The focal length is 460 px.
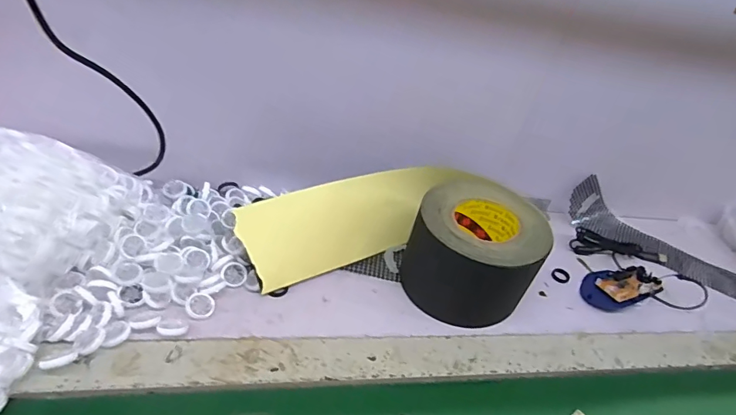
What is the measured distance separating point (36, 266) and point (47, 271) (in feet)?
0.042

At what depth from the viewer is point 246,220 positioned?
51.7 cm

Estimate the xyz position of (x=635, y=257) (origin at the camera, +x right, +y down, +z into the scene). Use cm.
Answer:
(40.2, 7.5, 67.0)

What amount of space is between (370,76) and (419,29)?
94mm

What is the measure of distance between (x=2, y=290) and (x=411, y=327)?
376mm

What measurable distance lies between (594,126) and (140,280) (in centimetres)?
63.7

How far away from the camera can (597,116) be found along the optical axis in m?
0.685

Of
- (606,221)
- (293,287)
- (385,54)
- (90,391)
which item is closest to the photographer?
(90,391)

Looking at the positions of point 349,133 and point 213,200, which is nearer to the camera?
point 213,200

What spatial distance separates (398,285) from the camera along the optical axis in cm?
55.9

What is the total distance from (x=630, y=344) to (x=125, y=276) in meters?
0.572

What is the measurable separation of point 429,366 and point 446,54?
1.422 feet

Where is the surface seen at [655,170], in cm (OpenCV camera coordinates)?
(56.1, -7.1, 87.9)

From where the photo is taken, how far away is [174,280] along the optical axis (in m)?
0.478

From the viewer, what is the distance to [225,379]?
0.419 meters

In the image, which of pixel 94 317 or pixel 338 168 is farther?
pixel 338 168

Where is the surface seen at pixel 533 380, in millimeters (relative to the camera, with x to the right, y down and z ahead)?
(176, 183, 472)

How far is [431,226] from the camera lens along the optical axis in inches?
19.42

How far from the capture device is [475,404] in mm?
436

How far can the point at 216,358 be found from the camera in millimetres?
434

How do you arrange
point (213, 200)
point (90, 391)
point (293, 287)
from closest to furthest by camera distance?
point (90, 391) → point (293, 287) → point (213, 200)

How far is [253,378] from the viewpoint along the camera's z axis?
42.5cm
